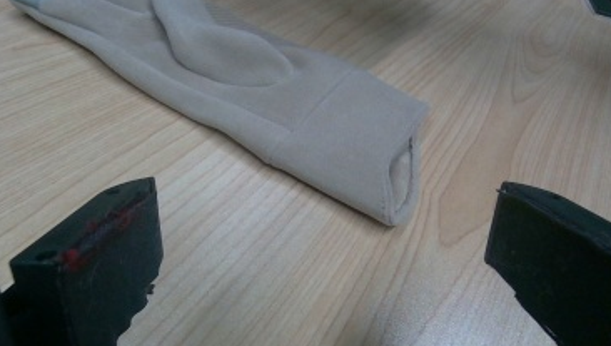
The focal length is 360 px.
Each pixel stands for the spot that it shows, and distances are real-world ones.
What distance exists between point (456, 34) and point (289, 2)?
125mm

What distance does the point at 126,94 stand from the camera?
0.566 ft

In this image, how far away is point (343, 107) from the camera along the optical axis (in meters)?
0.18

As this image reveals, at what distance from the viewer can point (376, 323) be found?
119mm

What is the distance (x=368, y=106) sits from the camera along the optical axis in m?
0.19

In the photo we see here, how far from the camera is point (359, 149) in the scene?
0.548 ft

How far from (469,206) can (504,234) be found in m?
0.08

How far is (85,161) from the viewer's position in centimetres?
14.2

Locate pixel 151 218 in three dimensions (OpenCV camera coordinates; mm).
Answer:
(-36, 10, 81)

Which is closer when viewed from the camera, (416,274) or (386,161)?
(416,274)

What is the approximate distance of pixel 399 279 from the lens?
13.2 cm

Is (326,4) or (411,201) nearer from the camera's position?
(411,201)

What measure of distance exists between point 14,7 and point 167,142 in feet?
0.49

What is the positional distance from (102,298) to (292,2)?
0.25m

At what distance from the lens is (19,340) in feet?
0.18

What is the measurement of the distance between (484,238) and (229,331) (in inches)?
4.27

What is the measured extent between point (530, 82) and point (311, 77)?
15.4 cm

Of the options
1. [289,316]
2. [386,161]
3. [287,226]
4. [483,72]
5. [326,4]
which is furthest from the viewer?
[326,4]

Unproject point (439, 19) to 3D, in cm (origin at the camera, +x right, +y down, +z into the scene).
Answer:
(10.3, -11.8, 28.5)

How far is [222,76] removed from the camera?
187mm

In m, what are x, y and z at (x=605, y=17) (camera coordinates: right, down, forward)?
(0.268, -0.139, 0.339)

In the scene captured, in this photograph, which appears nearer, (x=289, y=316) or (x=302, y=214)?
(x=289, y=316)

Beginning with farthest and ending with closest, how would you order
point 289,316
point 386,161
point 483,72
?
point 483,72, point 386,161, point 289,316
